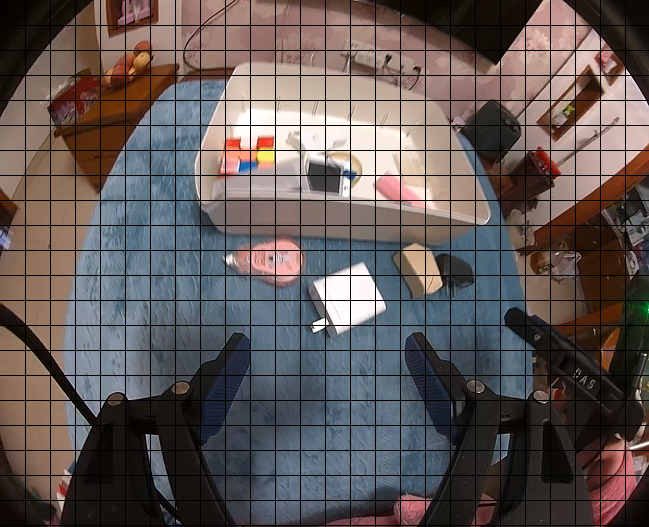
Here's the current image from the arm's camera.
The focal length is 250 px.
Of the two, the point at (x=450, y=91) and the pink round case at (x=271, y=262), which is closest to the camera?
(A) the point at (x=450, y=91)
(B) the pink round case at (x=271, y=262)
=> (B)
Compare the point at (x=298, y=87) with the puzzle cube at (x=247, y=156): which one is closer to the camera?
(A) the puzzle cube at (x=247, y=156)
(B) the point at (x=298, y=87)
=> (A)
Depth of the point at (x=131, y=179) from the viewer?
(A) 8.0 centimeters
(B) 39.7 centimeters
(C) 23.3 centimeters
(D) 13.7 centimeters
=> (C)
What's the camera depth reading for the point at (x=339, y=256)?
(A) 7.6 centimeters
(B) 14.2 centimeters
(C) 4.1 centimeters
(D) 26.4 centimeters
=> (D)
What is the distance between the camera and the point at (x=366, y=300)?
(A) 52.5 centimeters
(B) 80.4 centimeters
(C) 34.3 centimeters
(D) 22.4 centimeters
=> (D)
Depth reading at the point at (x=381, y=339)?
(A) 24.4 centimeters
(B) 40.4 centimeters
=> (A)
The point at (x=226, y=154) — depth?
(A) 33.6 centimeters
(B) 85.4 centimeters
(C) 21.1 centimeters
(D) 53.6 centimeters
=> (C)
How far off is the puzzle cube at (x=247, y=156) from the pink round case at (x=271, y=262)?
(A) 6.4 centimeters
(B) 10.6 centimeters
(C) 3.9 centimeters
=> (B)
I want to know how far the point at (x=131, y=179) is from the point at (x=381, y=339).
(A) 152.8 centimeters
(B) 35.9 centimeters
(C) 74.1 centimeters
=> (B)
